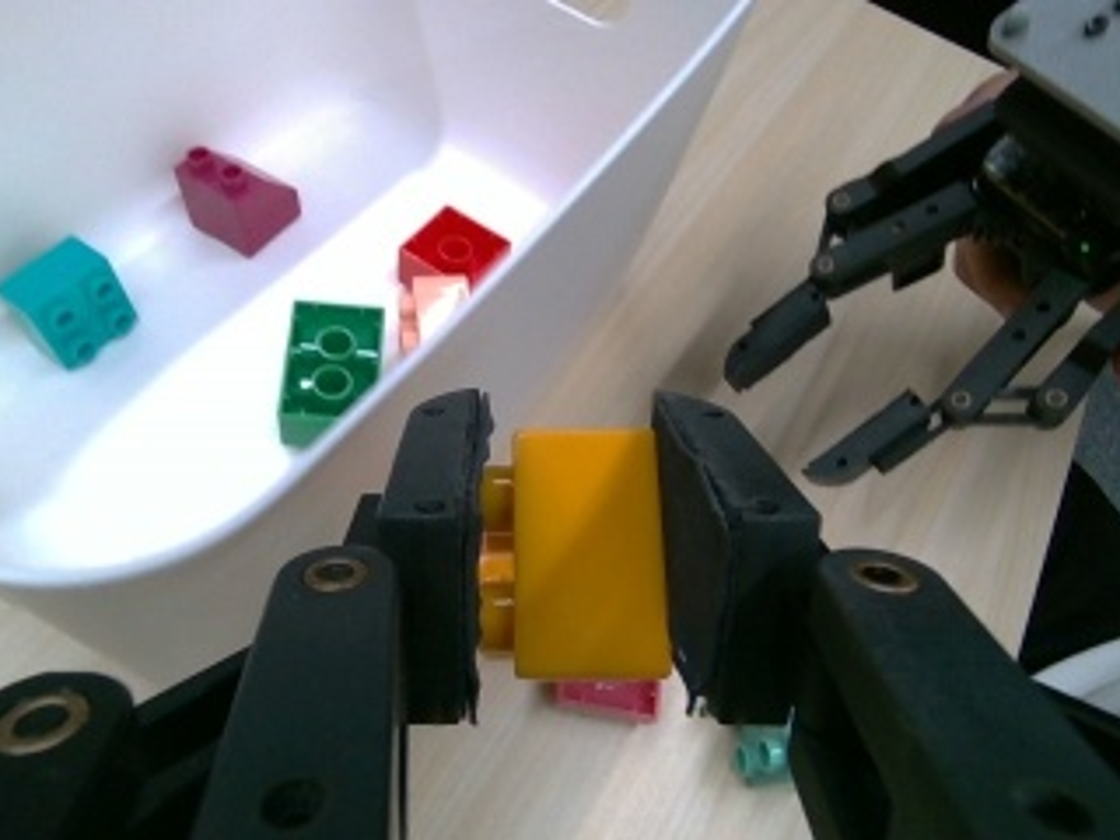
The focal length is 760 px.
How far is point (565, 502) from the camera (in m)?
0.089
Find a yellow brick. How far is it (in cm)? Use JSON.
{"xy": [589, 533], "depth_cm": 8.8}
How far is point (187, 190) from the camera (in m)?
0.291
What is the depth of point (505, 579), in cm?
9.0
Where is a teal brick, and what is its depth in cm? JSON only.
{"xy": [64, 292], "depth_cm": 24.6}
